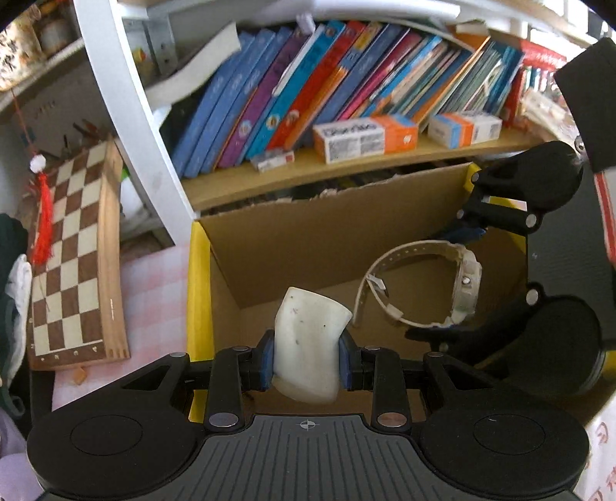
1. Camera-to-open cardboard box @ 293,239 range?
22.2 cm.
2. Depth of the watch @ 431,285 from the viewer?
27.2 cm.
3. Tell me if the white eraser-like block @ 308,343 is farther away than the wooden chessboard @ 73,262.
Nope.
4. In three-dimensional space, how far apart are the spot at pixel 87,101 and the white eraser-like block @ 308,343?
61.3 cm.
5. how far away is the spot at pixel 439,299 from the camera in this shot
26.3 cm.
